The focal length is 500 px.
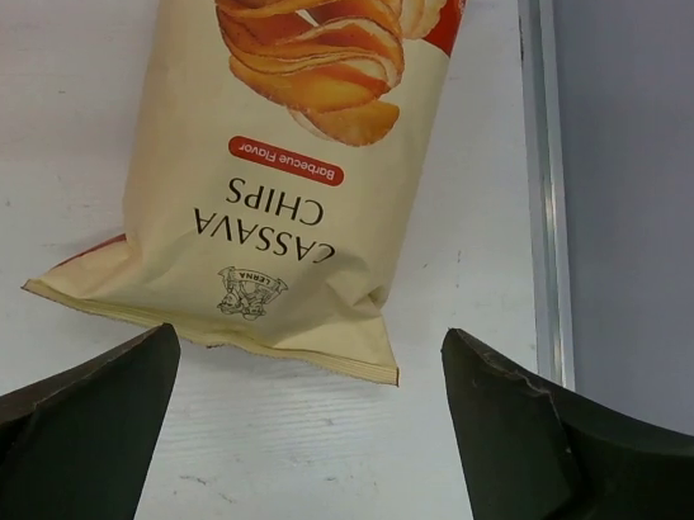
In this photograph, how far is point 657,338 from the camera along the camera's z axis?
0.309 meters

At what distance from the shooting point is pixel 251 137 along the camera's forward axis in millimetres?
212

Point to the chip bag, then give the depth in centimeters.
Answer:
[293, 164], 21.7 centimeters

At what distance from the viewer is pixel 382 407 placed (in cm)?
31.6

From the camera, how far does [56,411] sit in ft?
0.270

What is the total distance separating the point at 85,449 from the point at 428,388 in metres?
0.258

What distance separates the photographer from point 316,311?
25.3 cm

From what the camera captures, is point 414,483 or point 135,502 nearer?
point 135,502

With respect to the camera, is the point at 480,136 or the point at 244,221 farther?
the point at 480,136

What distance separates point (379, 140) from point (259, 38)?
6.7 centimetres

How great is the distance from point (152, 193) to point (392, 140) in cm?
11.0

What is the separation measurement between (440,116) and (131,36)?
19.2cm

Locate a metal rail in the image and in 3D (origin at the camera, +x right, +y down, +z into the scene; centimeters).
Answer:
(546, 164), at (13.6, -6.5, 34.8)

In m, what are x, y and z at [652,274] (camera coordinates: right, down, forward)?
(0.189, 0.009, 0.310)

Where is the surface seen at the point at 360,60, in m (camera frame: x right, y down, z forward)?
(0.006, -0.087, 0.221)

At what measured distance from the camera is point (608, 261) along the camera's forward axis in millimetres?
337

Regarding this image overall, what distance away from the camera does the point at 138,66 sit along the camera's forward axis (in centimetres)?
28.6

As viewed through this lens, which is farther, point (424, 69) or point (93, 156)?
point (93, 156)

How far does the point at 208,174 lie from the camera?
21.1 cm
